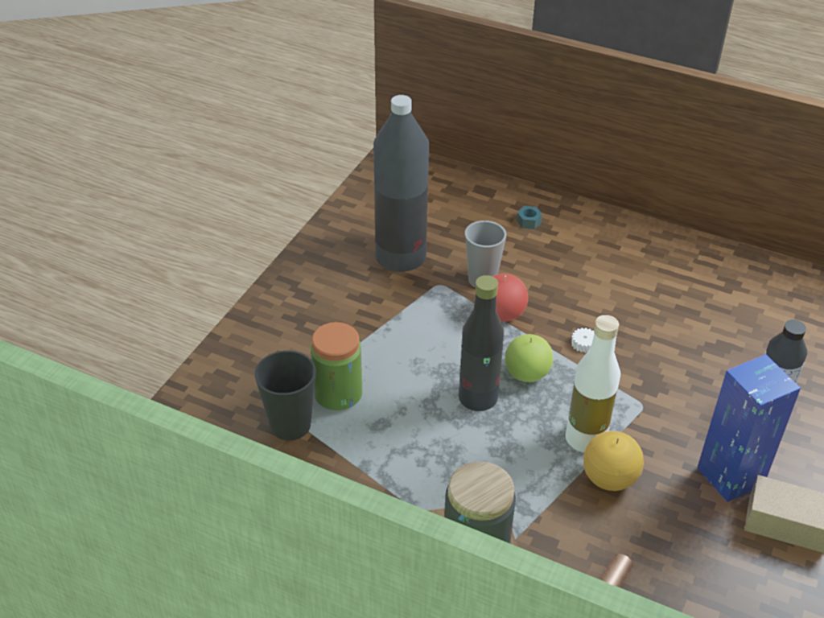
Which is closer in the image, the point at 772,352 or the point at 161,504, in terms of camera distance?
the point at 161,504

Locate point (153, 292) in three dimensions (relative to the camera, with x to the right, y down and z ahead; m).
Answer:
(-0.759, -0.048, 3.198)

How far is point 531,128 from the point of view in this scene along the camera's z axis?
1962mm

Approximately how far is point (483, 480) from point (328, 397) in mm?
397

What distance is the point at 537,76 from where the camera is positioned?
188.9cm

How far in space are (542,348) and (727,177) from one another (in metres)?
0.491

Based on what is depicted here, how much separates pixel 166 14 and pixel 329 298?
9.758 feet

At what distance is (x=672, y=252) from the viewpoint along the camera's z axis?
189.5 centimetres

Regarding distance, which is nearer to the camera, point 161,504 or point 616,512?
point 161,504

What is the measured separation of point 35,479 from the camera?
3.451 feet

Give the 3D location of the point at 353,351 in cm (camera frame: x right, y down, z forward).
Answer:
(-8.3, 6.0, 155.2)

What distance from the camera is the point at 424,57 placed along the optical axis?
77.51 inches

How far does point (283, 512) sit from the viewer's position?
0.880 meters

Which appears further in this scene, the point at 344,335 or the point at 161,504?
the point at 344,335

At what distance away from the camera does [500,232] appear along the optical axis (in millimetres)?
1787

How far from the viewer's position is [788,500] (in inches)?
57.12

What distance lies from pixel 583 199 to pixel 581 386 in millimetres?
602
